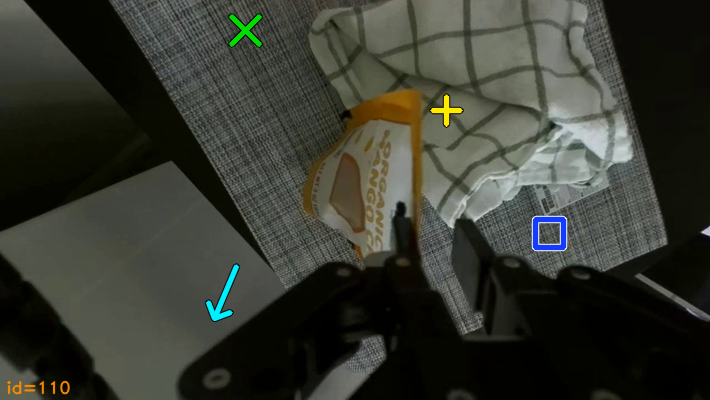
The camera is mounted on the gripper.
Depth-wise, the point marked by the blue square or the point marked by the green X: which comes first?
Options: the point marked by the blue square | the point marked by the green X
the point marked by the green X
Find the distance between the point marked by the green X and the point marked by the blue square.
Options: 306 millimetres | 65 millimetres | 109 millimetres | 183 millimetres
306 millimetres
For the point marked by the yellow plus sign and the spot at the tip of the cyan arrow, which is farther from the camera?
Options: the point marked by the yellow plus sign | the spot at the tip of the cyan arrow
the spot at the tip of the cyan arrow
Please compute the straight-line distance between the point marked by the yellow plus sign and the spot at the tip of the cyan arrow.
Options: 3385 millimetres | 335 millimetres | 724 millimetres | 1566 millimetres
335 millimetres
